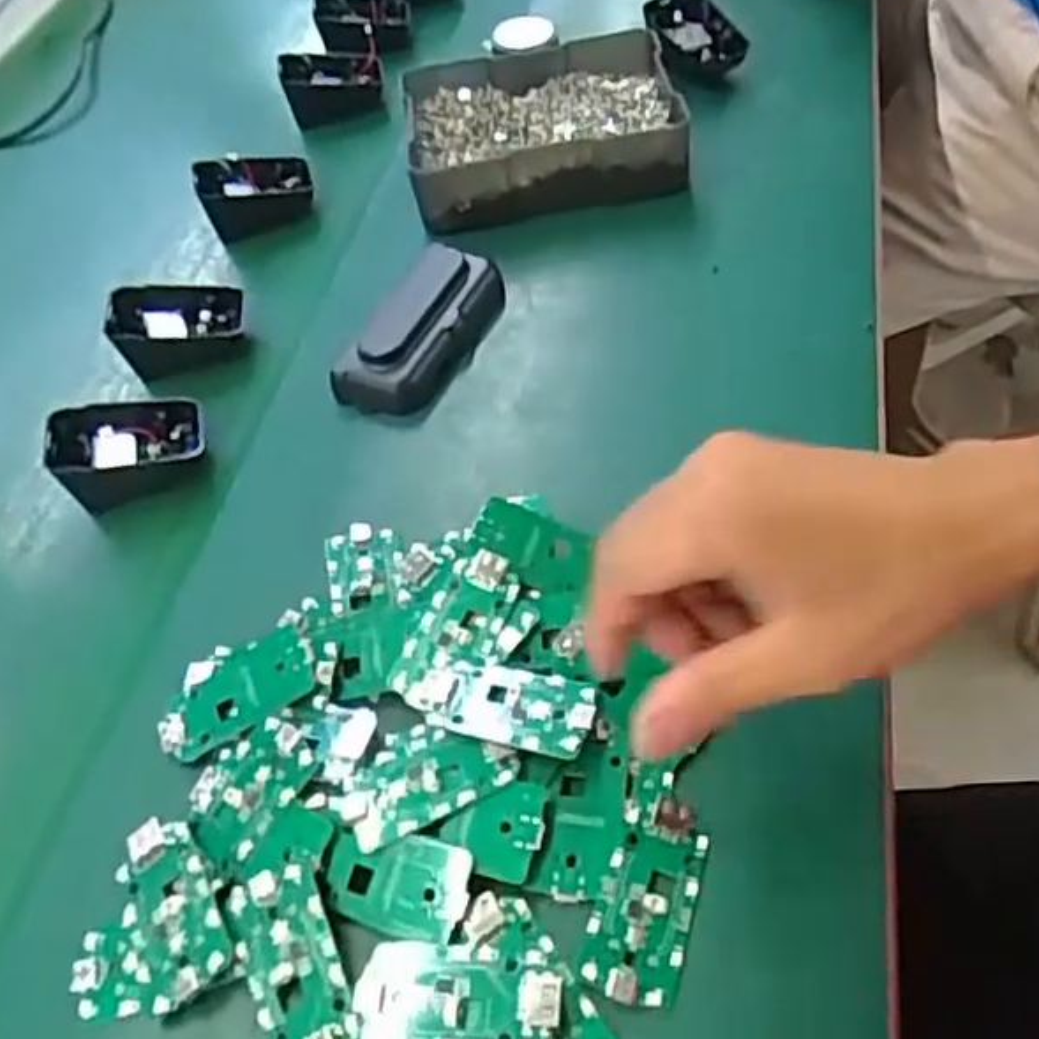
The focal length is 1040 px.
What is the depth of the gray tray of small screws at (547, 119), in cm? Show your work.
Endpoints: (408, 159), (687, 108)
Actual size ≈ 17.3 cm
Apparent size = √((687 − 408)² + (159 − 108)²) = 284 px
Depth = focal length × actual size ÷ apparent size = 1040 × 17.3 ÷ 284 = 63.4 cm
